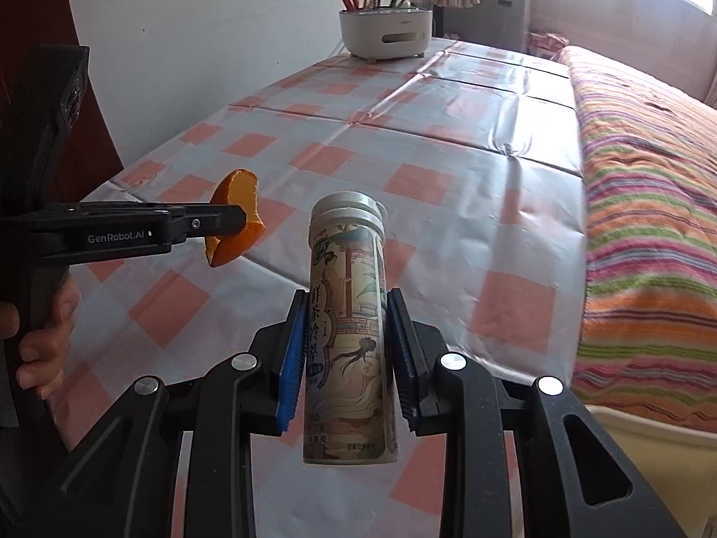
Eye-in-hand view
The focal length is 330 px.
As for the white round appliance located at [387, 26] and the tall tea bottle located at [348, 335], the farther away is the white round appliance.
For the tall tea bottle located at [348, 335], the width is 25 mm.
